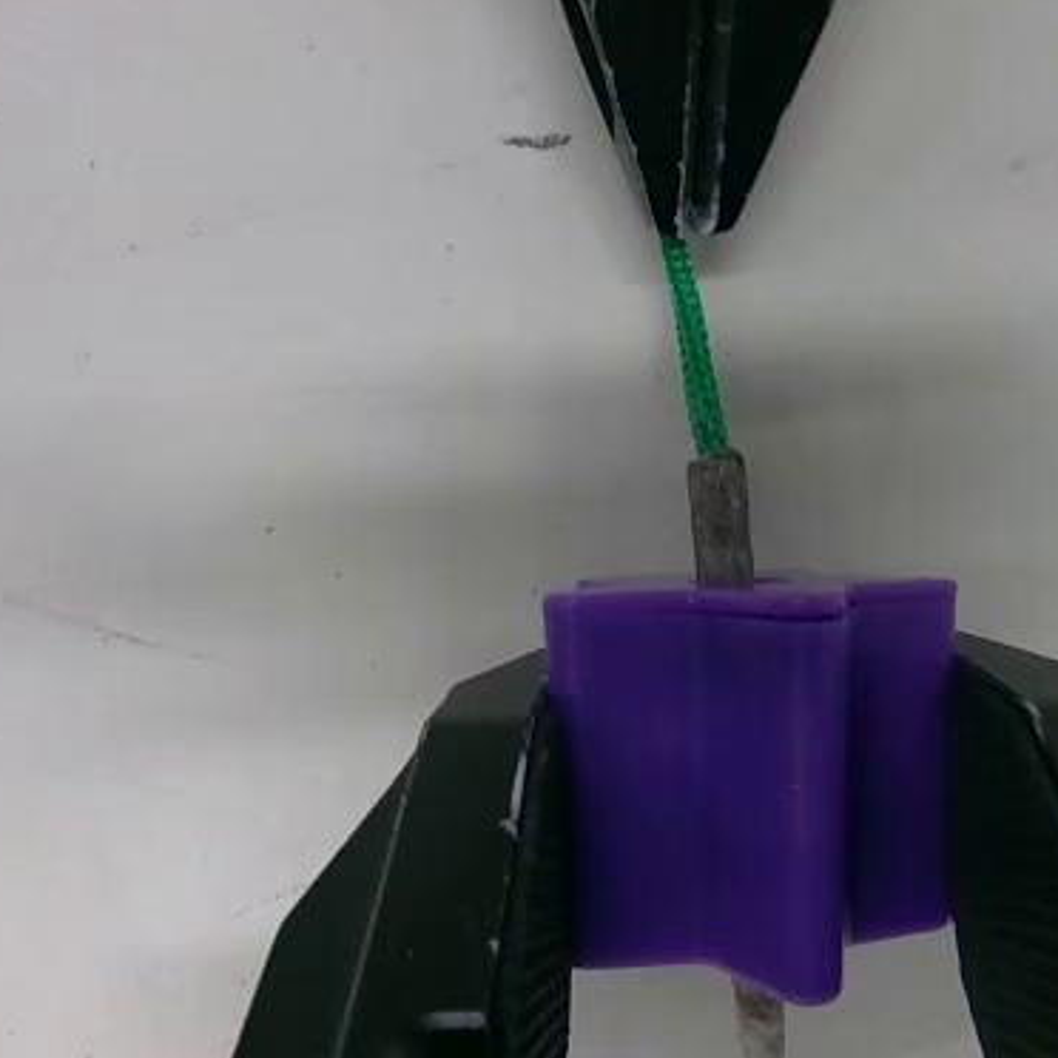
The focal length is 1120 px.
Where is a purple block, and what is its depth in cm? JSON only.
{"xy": [757, 732], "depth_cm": 8.2}
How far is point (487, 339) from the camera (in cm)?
10.4
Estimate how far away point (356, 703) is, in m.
0.103
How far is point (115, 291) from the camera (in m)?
0.101
